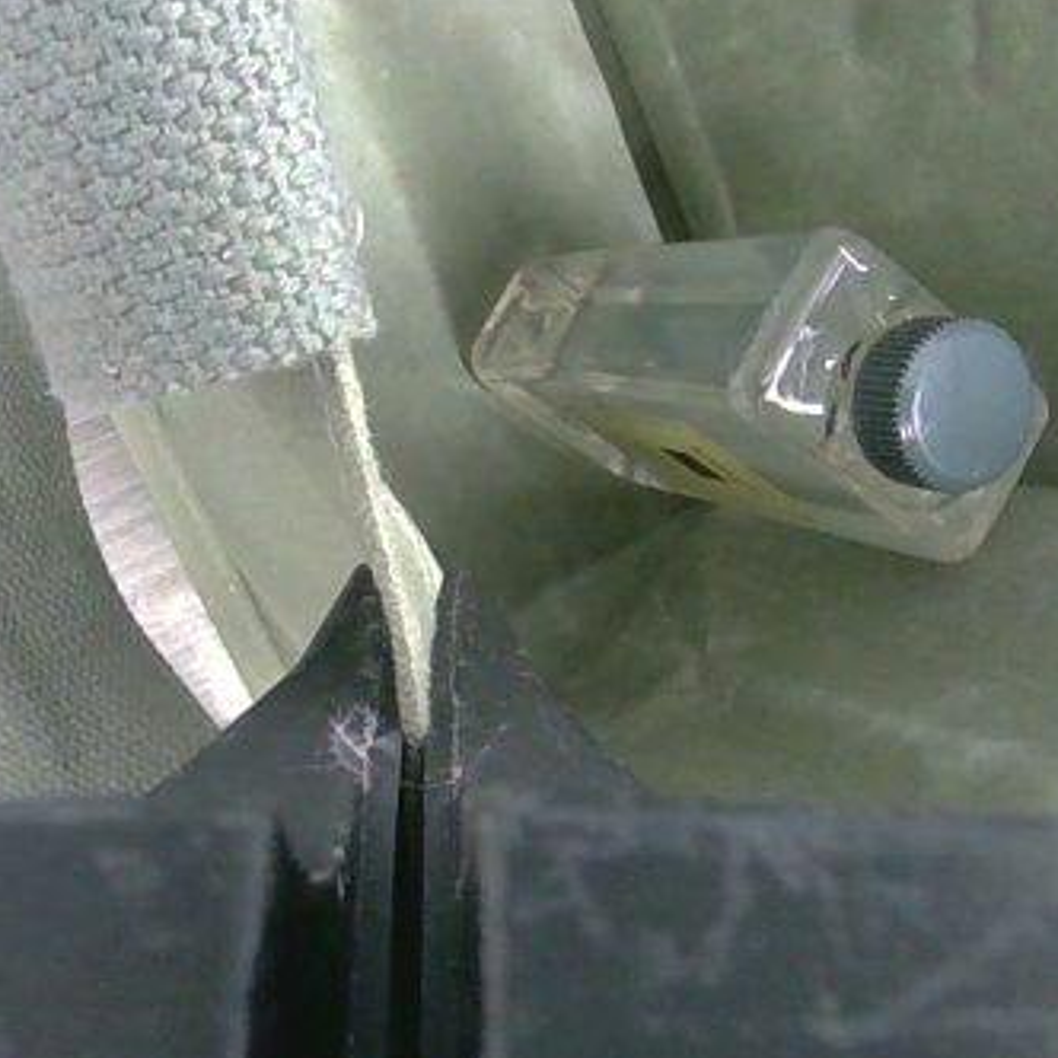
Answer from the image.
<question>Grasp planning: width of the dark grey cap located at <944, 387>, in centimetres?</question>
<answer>about 3.6 centimetres</answer>
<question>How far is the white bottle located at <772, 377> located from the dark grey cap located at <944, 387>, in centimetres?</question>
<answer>about 3.3 centimetres</answer>
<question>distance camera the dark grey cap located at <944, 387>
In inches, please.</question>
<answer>about 9.5 inches</answer>
